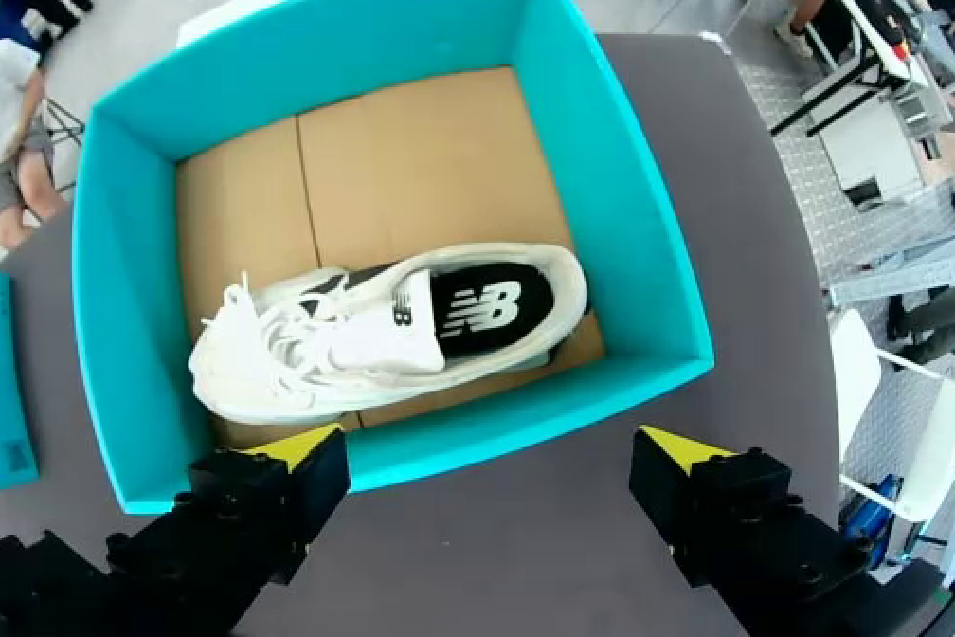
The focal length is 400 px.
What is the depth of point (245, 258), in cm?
29.7
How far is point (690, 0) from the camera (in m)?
1.42
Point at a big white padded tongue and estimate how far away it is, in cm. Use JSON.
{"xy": [391, 334], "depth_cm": 20.3}
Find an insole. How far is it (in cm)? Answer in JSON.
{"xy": [487, 304], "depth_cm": 27.2}
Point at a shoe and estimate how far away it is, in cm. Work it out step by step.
Pixel: (332, 342)
Edge pixels: (380, 268), (398, 401)
Apparent size = sqrt((398 - 380)^2 + (401 - 268)^2) = 134 px
True size ≈ 7.3 cm
Distance from the camera = focal length * true size / apparent size = 400 * 7.3 / 134 = 21.8 cm
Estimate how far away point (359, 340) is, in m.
0.21
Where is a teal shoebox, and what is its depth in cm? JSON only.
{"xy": [429, 21], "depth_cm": 25.6}
